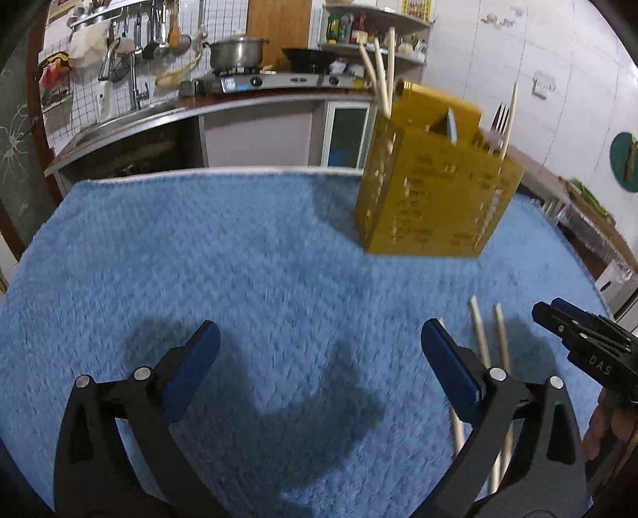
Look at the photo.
please estimate depth for the point at (270, 208)
I need it in inches.

11.0 inches

I want to know how far the point at (339, 76) is from the camera. I need it in inches.

39.7 inches

closer to camera: the point at (466, 213) or the point at (232, 401)?

The point at (232, 401)

How far is the point at (282, 314) from where the picture was taken, in inches?

7.3 inches

How far from the camera would you say the point at (386, 411) is, in inches?

5.4 inches

Checking: how far is the point at (407, 422) from my camera right now, in inches?

5.2 inches

